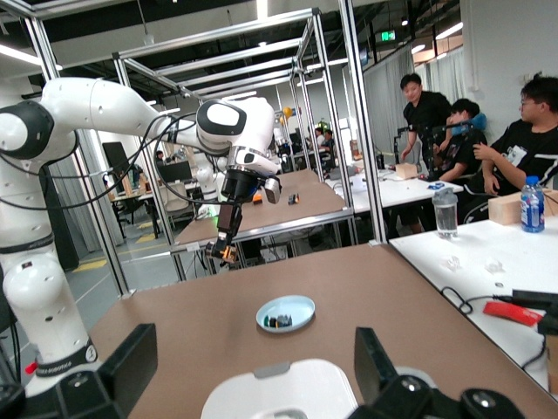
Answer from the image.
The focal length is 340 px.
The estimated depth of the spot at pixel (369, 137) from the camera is 135.9 centimeters.
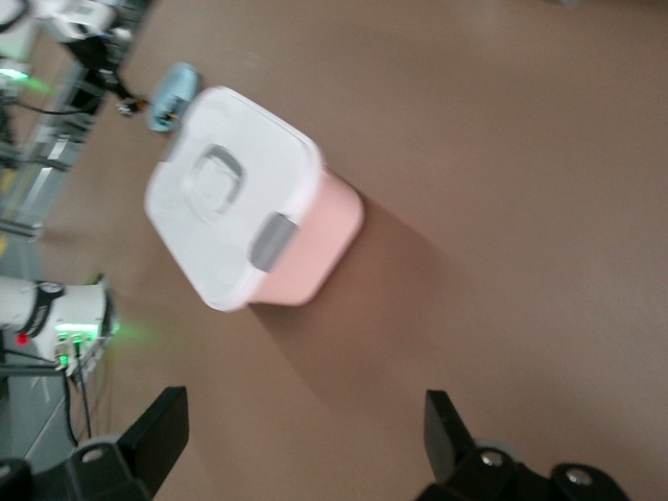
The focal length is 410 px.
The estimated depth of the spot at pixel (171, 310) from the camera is 79.6 centimeters.
